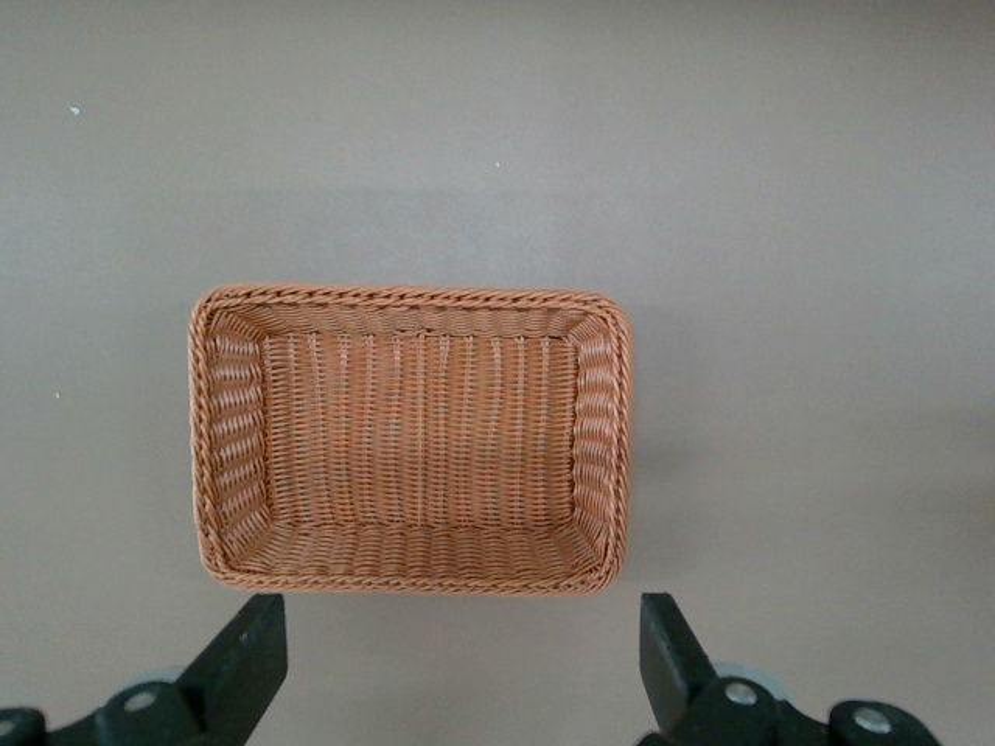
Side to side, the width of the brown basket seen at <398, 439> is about 23.7 centimeters.
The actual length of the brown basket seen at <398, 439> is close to 33.6 centimeters.
